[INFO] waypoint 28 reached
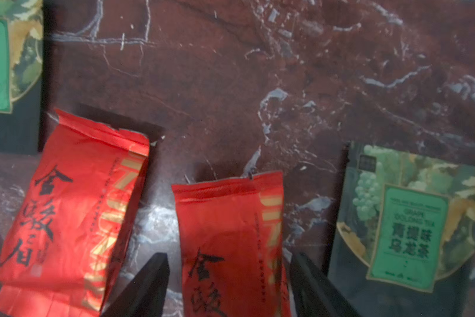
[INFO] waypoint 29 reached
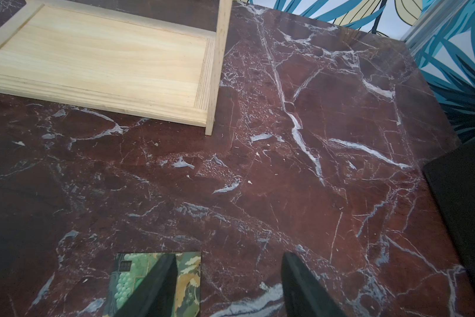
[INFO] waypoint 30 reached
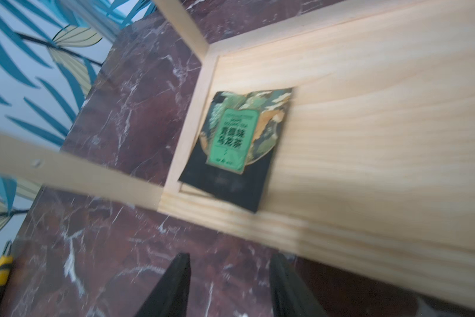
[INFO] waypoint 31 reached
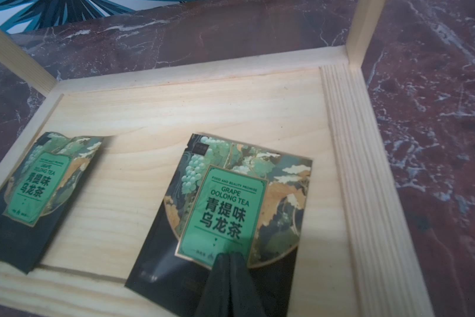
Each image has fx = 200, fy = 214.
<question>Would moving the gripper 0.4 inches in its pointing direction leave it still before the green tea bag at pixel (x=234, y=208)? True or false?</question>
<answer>true</answer>
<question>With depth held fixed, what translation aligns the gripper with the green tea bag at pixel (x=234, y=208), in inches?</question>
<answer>Roughly 0.1 inches to the right and 0.5 inches up.</answer>
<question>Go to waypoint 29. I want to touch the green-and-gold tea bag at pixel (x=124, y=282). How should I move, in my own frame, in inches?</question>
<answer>To get to the green-and-gold tea bag at pixel (x=124, y=282): 3.7 inches to the left, 3.5 inches down and 1.8 inches forward.</answer>
